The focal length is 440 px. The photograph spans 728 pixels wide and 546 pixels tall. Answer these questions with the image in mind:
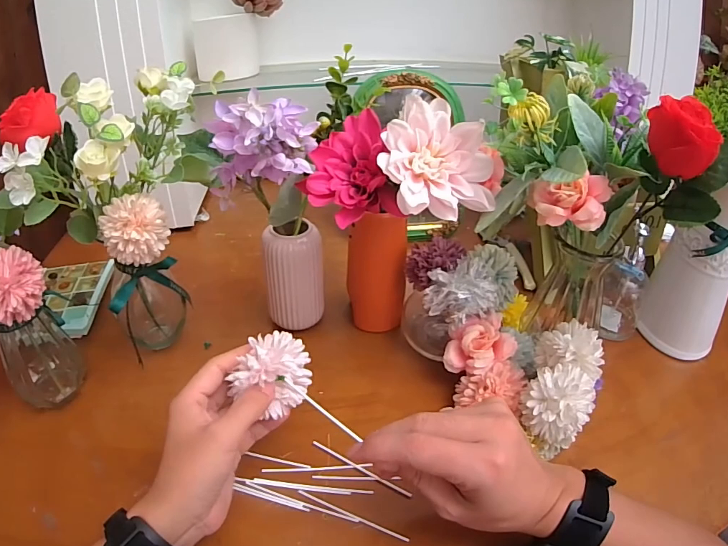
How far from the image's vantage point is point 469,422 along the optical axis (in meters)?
0.23

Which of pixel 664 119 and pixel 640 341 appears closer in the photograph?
pixel 664 119

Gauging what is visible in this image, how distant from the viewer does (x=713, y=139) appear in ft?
0.71

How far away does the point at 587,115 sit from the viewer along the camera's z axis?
1.041 ft

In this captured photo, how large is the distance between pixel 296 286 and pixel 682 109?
1.235 feet

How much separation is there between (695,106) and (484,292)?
235mm

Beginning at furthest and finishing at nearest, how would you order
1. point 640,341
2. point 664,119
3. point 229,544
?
point 640,341
point 229,544
point 664,119

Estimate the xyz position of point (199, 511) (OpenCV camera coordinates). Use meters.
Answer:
(-0.100, 0.156, 0.240)

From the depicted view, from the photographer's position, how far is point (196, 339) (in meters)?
0.46

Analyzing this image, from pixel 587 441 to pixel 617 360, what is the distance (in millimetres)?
130

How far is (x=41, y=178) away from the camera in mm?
284

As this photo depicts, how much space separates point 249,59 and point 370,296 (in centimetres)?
42.1

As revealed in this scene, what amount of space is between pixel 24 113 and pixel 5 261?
127 mm

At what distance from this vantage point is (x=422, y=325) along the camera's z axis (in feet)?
1.51

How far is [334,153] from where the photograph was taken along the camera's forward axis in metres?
0.36

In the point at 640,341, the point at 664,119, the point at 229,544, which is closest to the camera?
the point at 664,119

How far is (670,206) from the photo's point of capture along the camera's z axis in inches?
10.96

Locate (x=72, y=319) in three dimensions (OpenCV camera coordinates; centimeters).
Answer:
(-34.3, 6.1, 43.8)

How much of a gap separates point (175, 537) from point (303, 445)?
14.8 centimetres

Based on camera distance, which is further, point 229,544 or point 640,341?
point 640,341

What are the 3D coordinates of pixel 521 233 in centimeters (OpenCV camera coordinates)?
(23.9, -5.6, 63.7)

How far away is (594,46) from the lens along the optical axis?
0.50 meters
